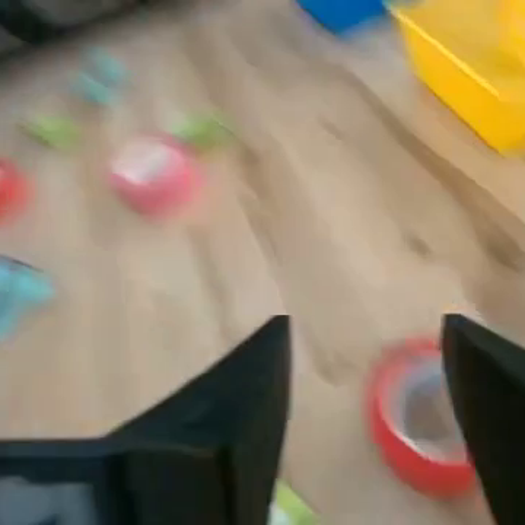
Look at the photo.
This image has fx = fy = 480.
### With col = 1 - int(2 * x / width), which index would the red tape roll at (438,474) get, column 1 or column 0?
column 0

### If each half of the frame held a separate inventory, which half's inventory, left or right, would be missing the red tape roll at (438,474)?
left

